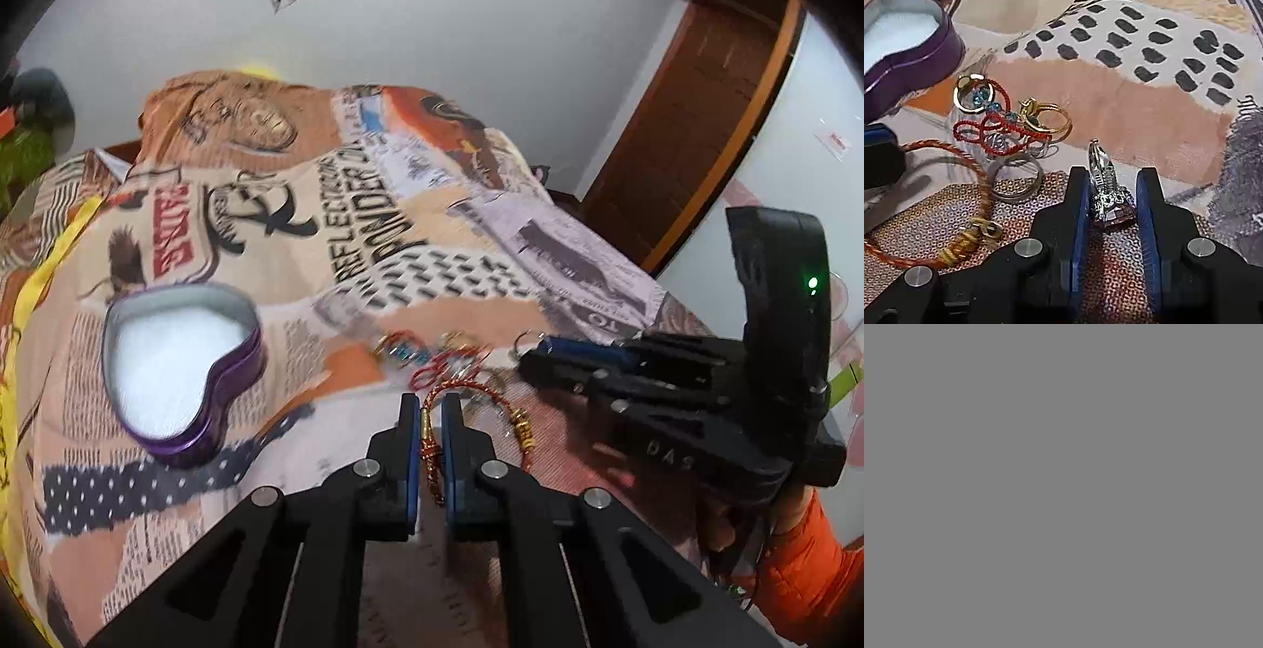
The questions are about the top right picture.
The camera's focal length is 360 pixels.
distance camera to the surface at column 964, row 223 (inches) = 5.2
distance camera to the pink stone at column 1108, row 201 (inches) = 4.7
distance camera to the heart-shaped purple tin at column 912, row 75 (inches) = 8.6
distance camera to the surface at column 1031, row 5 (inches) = 9.7
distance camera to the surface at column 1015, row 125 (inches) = 6.0
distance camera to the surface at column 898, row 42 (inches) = 8.9
